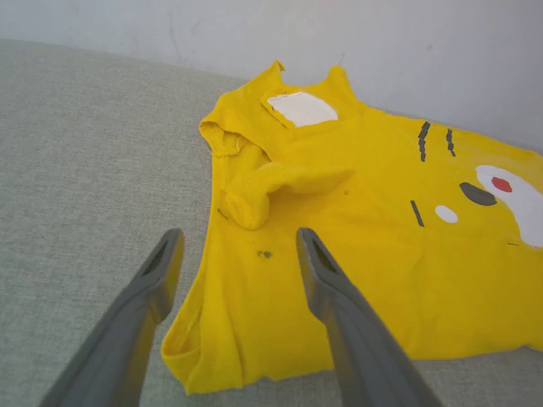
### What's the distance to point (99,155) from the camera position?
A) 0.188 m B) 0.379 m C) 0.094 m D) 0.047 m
A

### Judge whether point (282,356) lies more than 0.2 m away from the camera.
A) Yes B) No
B

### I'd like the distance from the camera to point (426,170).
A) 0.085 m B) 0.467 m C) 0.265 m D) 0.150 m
C

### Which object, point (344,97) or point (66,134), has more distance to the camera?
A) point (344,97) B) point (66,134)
A

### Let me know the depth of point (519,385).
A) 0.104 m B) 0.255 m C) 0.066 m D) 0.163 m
D

